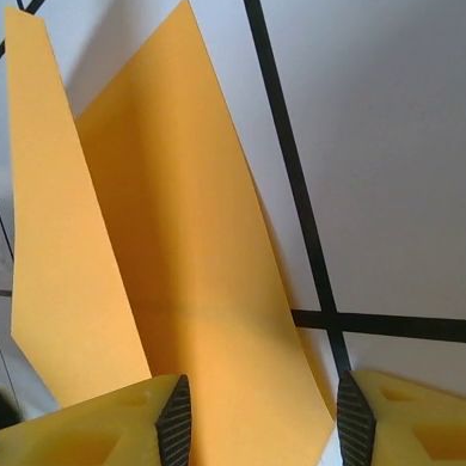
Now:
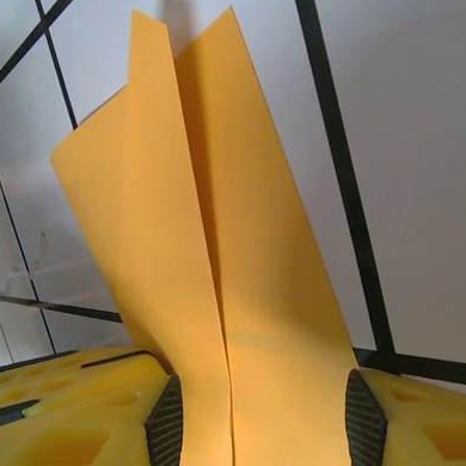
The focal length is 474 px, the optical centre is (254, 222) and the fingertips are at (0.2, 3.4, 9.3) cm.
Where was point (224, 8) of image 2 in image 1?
out of view
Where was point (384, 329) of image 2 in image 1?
[327, 291]
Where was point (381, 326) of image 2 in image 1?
[324, 289]
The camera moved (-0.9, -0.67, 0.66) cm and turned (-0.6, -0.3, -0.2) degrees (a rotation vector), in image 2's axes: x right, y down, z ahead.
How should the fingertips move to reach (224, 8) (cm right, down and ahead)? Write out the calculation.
Same point in image 1: out of view, so can't triangulate
Depth by eye: about 9.2 cm
Right of the camera = (x - centre x) * depth / focal length = (224 - 254) * 9.2 / 474 = -0.6 cm
Down from the camera = (y - centre y) * depth / focal length = (8 - 222) * 9.2 / 474 = -4.2 cm
Offset = (right, down, depth) - fingertips = (-0.6, -4.2, 9.2) - (0.2, 3.4, 9.3) = (-0.8, -7.6, -0.1) cm
Between the fingers? no
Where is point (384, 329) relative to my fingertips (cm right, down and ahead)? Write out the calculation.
Same point in image 1: (327, 291)
Lens distortion: small
With the camera's turn undone = (327, 291) rotated by (0.6, 0.3, 0.2) degrees = (329, 286)
Parallax in x = 329 - 384 = -55 px
Pixels from centre = 329 - 254 = 75 px
Depth = (focal length * move right - pixels from centre * move ahead) / parallax = (474 * (-0.9) - 75 * 0.66) / (-55) = (-426.6 - 49.5) / (-55) = -476.1 / (-55) = 8.7 cm
Right of the camera = (x - centre x) * depth / focal length = (384 - 254) * 8.7 / 474 = 2.4 cm
Down from the camera = (y - centre y) * depth / focal length = (329 - 222) * 8.7 / 474 = 2.0 cm
Offset = (right, down, depth) - fingertips = (2.4, 2.0, 8.7) - (0.2, 3.4, 9.3) = (2.2, -1.4, -0.6) cm
Between the fingers? maybe
